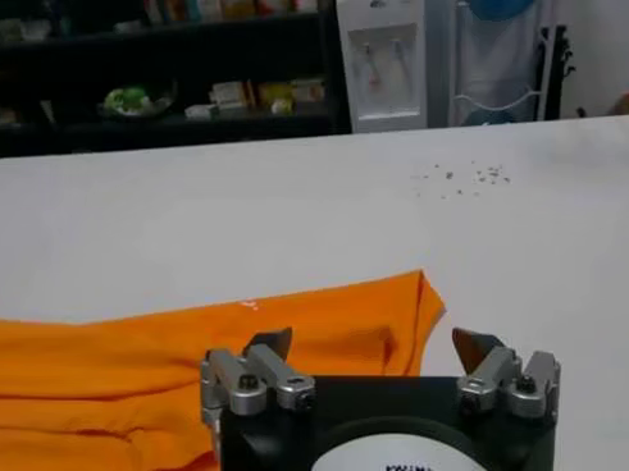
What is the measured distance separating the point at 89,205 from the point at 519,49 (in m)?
1.778

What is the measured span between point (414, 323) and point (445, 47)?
68.32 inches

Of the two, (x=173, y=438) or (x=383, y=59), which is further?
(x=383, y=59)

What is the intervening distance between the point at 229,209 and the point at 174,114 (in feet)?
5.507

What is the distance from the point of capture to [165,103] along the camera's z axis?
2043mm

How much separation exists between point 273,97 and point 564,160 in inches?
64.01

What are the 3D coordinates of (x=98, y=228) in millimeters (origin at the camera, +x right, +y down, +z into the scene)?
(-281, -9, 574)

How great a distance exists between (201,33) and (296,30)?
45.1 centimetres

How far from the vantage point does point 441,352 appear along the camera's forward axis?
1.035 ft

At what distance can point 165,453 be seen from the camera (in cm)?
28.7

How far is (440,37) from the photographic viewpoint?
1738mm

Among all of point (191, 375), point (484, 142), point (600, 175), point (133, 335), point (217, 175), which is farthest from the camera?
point (217, 175)

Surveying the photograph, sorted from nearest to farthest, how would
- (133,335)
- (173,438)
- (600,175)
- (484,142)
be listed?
(173,438)
(133,335)
(600,175)
(484,142)

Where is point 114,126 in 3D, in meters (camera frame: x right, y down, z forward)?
(-0.918, -0.506, 2.026)

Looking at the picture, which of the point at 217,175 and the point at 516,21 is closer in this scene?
the point at 217,175

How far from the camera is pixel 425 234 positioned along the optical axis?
1.433 feet

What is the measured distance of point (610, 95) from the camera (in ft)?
5.611

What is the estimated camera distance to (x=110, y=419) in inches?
12.65

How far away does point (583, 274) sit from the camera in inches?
13.73

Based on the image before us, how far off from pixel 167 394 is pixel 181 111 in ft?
6.396

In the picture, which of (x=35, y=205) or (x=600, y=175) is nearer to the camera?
(x=600, y=175)

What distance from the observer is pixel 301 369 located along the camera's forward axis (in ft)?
1.078

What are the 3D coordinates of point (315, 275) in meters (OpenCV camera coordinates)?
(0.002, 0.040, 0.418)
